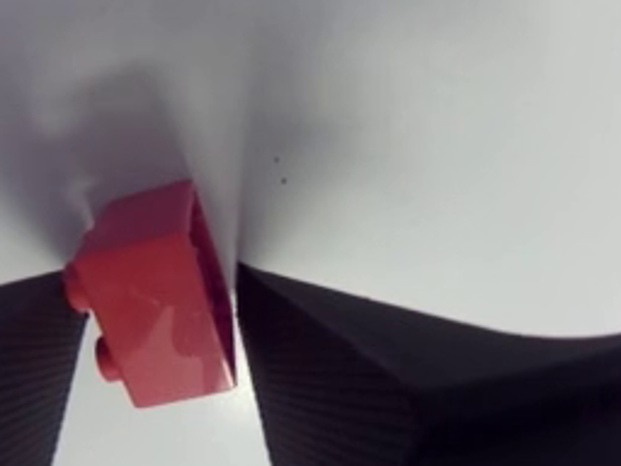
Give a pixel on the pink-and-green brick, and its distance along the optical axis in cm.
I can't answer that: there isn't a pink-and-green brick in the photo.
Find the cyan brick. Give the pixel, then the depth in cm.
This photo doesn't show any cyan brick.
What's the camera depth reading for the red brick? Use cm.
8.8 cm
